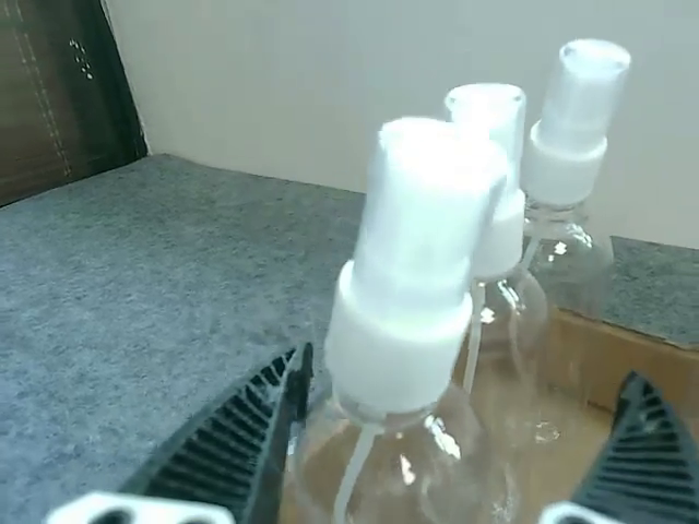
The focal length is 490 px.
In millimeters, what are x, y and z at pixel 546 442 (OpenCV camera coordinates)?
(74, 72, 198)

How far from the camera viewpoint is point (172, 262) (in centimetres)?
37.2

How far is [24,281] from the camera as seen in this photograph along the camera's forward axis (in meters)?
0.367

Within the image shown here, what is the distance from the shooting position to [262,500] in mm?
84

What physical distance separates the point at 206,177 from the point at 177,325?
0.915 feet

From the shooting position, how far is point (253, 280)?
336mm

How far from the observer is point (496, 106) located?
104 mm

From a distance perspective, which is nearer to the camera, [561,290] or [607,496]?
[607,496]

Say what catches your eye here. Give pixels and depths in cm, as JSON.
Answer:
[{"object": "dark brown panel", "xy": [55, 98], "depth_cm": 55.3}]

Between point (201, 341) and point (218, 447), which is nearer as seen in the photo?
point (218, 447)

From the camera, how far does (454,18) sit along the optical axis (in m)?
0.341

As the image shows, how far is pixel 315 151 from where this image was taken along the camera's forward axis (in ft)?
1.547

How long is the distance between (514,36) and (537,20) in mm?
17

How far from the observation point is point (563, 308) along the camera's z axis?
0.173 meters

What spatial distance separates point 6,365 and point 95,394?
0.075m

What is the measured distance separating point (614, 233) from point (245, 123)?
1.190ft

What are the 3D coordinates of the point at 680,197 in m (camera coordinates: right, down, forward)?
(0.200, -0.041, 0.309)
